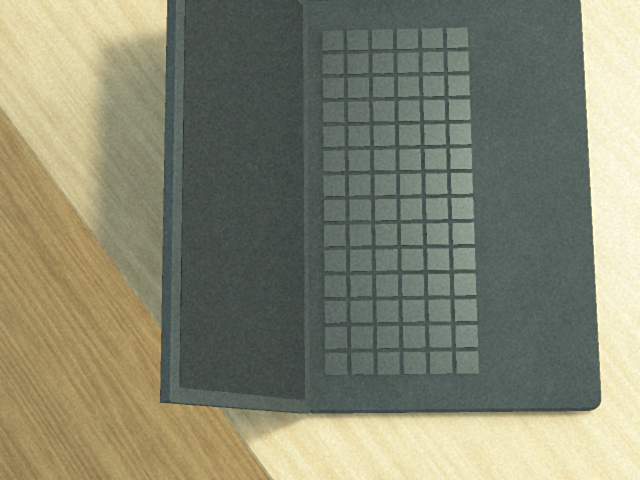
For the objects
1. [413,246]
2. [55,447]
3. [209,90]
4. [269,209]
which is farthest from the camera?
[55,447]

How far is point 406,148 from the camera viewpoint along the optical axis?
877 mm

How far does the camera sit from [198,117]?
28.56 inches

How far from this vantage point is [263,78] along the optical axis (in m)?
0.817

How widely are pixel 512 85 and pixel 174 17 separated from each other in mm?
290

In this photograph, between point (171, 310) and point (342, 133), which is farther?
point (342, 133)

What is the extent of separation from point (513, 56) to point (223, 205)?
0.909 ft

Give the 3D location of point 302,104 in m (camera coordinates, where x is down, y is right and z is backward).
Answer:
(-0.102, -0.013, -0.876)

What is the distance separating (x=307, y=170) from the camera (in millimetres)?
876

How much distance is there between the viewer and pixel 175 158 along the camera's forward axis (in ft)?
2.285

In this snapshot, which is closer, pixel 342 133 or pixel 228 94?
pixel 228 94

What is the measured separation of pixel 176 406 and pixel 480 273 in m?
0.940

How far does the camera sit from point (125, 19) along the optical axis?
0.919m

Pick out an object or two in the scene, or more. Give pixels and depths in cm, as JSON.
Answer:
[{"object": "laptop", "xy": [378, 207], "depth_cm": 86.8}]

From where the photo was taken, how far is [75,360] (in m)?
1.729

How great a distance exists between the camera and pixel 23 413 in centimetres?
171.8

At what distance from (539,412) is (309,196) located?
232mm

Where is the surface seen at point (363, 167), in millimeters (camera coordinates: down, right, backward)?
(-54, 33, -875)
